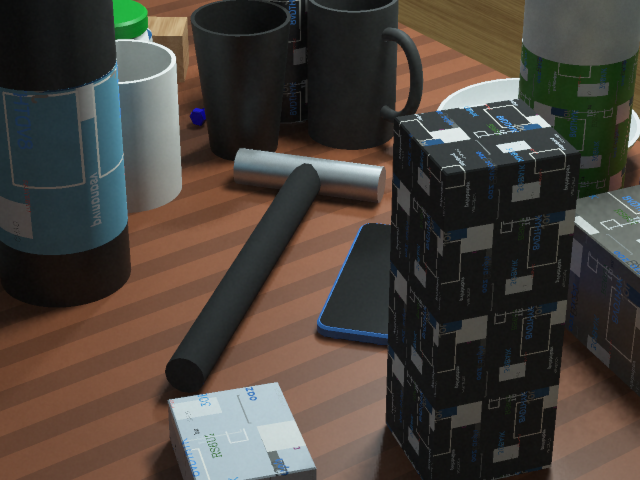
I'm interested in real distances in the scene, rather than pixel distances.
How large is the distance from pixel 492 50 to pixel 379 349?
269.2 centimetres

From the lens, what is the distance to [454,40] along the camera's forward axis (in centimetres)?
364.6

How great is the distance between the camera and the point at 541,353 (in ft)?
2.722

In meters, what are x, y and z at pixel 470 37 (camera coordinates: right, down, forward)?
(0.355, -0.477, 3.662)

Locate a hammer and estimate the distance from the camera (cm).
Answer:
(264, 247), 103.9 cm

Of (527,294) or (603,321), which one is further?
(603,321)

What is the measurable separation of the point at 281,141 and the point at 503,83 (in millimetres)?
184

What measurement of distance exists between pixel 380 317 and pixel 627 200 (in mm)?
173

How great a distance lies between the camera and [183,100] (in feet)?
4.256

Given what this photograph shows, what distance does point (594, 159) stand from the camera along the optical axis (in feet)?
3.354

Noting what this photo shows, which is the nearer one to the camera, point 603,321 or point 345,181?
point 603,321

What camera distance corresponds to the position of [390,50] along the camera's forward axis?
119.2cm

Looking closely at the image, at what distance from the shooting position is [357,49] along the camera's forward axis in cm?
117.6

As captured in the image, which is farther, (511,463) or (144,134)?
(144,134)

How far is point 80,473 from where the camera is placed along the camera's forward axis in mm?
869

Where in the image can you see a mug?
[357, 72]

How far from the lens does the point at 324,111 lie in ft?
3.969

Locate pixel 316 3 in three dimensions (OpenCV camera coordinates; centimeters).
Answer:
(-0.3, -17.9, 117.6)

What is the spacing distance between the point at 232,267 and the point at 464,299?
0.259 meters
